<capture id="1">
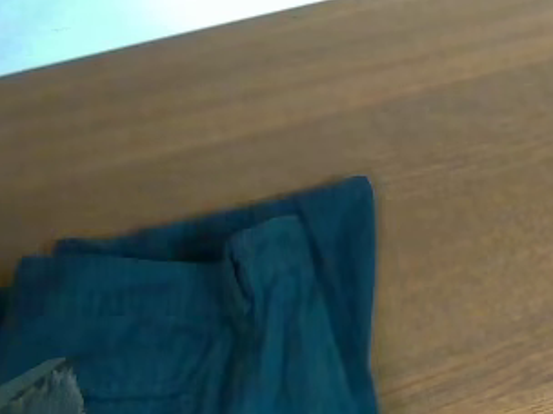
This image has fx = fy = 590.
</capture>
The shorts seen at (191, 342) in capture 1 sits 41.0 cm from the camera.
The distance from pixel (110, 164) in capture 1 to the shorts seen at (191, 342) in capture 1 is 21.4 cm.
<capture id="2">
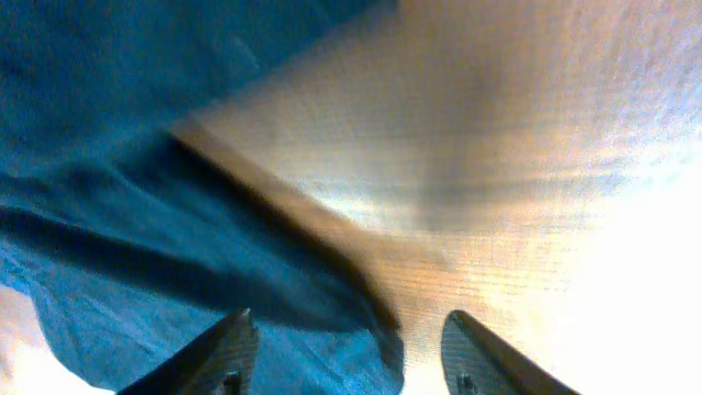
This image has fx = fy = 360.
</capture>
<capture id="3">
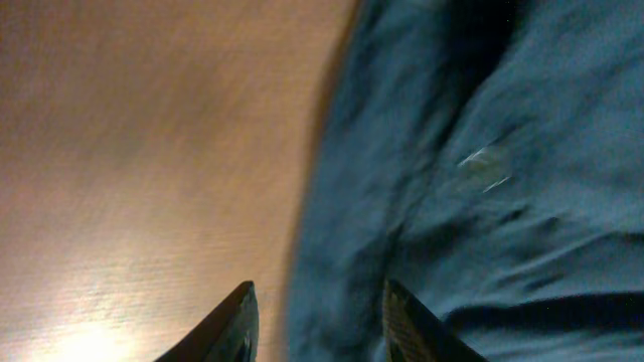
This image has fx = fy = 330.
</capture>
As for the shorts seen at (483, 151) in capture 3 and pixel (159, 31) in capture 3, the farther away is the shorts seen at (483, 151) in capture 3.
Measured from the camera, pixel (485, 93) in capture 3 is 13.2 cm away.
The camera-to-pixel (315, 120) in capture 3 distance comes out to 13.8 cm.
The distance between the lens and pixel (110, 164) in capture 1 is 55.5 cm.
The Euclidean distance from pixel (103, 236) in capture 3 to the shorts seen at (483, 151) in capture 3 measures 16.5 cm.
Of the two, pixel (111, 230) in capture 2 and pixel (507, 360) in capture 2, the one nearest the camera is pixel (507, 360) in capture 2.
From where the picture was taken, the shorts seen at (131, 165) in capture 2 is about 16.4 cm away.
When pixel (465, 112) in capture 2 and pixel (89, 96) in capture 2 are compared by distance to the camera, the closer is pixel (465, 112) in capture 2.
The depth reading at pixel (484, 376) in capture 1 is 39.8 cm.
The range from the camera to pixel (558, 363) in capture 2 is 11.5 cm.
